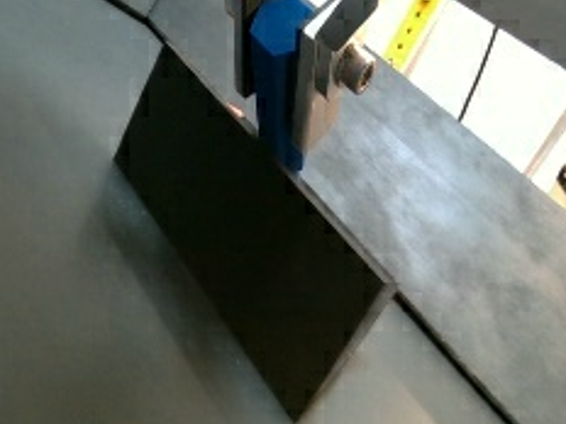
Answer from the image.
Taking its longest dimension, the fixture at pixel <237, 257> measures about 11.9 centimetres.
The physical width of the fixture at pixel <237, 257> comes out to 5.0 centimetres.
The photo places the fixture at pixel <237, 257> at a depth of 14.5 centimetres.
